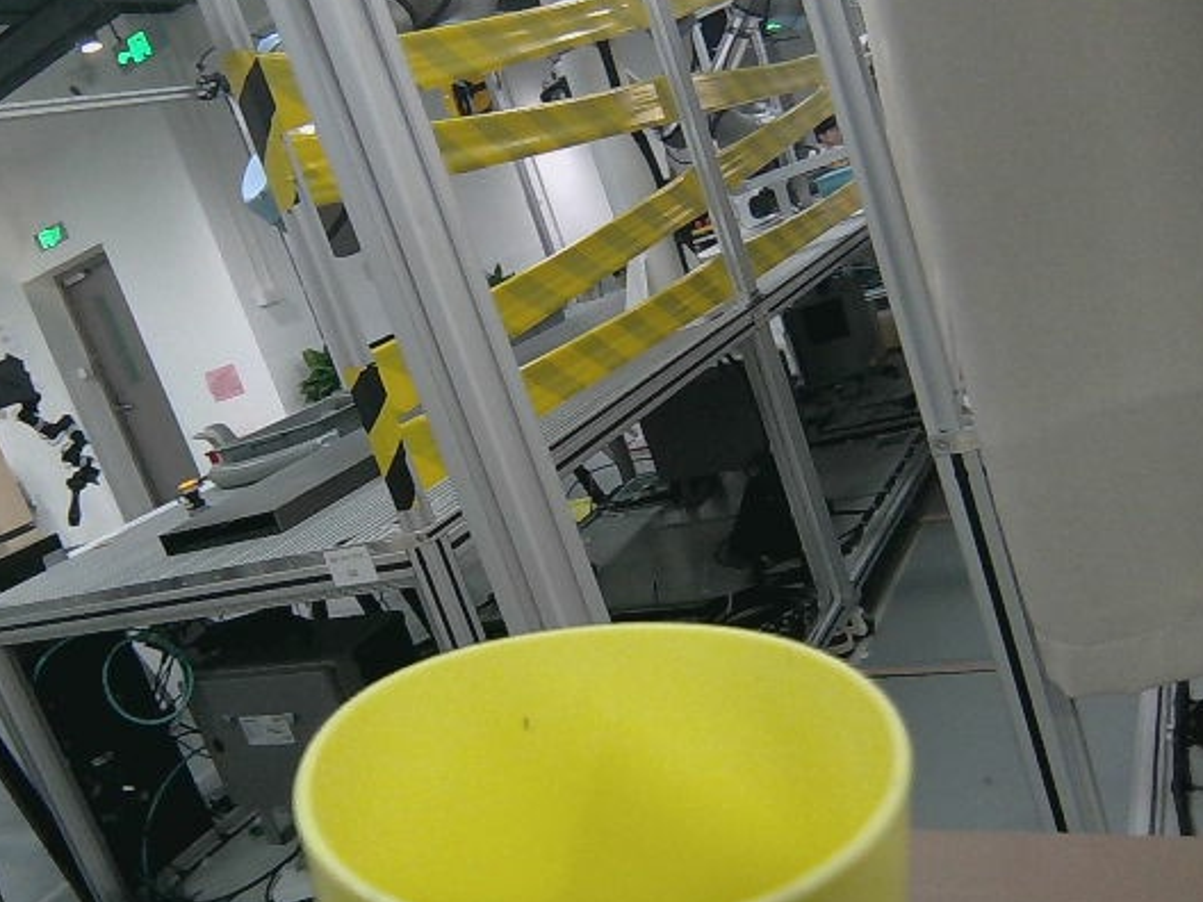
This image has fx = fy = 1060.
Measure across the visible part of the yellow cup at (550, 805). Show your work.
True span ~ 7.3 cm
Edges: (297, 805), (905, 805)
Span in pixels = 905 - 297 = 608 px
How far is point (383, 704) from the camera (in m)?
0.156
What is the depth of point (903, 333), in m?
0.935
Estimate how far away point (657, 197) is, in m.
2.014
